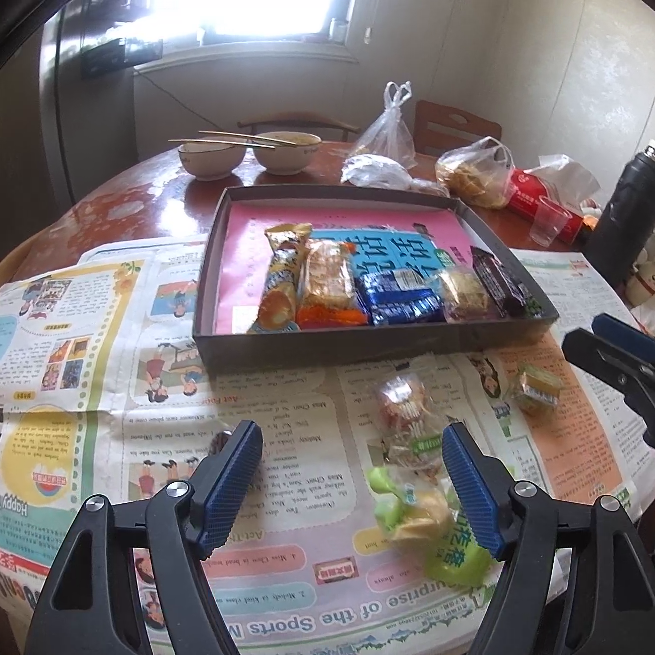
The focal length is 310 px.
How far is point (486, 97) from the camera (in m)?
1.018
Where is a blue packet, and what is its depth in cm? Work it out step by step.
Position in the image: (399, 297)
Edges: (361, 299), (436, 293)
Apparent size = √((436 − 361)² + (299 − 293)²) = 75 px
Real size ≈ 5.9 cm
Distance from the camera = focal length × real size / apparent size = 310 × 5.9 / 75 = 24.4 cm
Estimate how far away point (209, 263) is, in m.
0.227
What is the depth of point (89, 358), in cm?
17.5
